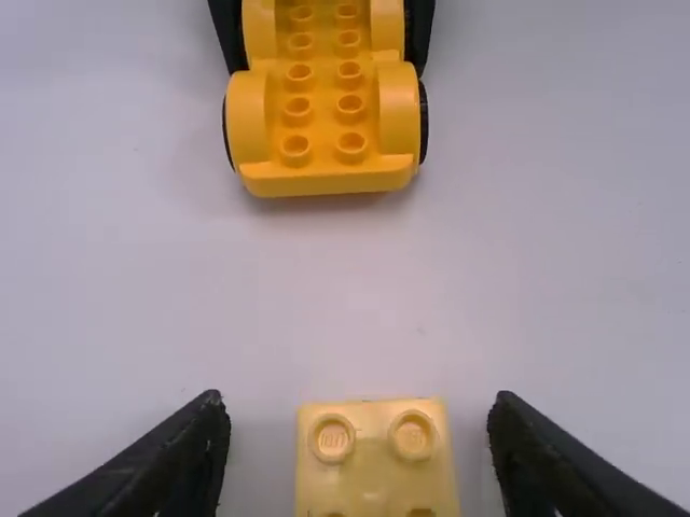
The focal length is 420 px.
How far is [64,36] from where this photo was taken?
0.594 ft

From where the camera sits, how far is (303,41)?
0.459 feet

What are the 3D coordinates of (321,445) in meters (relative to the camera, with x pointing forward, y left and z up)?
(0.084, 0.007, -0.037)

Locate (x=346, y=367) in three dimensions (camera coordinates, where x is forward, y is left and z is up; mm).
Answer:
(111, 2, -28)

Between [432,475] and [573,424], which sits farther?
[573,424]

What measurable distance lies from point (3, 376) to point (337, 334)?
0.091 meters

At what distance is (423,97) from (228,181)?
0.225 ft

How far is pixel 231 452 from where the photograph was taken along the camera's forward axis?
0.335ft

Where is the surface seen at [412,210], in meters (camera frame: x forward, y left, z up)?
(0.134, -0.018, 0.017)

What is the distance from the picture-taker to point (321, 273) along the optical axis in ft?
0.408

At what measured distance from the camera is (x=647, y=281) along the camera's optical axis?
12.0 centimetres

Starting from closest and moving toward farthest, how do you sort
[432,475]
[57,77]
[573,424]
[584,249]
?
1. [432,475]
2. [573,424]
3. [584,249]
4. [57,77]

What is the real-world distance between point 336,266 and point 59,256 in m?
0.086

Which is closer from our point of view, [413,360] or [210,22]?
[413,360]

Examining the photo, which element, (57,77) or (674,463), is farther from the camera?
(57,77)

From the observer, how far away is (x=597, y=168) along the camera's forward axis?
140 mm

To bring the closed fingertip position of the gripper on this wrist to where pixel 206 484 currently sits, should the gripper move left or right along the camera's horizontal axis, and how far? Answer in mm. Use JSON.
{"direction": "left", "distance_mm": 30}

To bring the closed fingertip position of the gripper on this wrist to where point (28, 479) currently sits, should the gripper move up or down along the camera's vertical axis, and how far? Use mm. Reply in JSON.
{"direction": "down", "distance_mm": 18}

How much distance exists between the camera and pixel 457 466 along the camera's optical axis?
0.099 meters

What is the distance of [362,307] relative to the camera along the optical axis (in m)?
0.119

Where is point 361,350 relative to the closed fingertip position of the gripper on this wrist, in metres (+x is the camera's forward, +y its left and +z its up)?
(0.018, -0.002, 0.011)

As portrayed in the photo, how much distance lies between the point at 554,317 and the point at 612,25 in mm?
140

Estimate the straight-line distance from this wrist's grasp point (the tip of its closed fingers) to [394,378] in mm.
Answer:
18

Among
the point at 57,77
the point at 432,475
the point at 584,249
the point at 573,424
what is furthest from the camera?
the point at 57,77

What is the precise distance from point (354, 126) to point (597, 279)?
0.083m

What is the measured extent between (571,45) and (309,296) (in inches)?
5.88

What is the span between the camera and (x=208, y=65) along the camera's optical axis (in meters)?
0.170
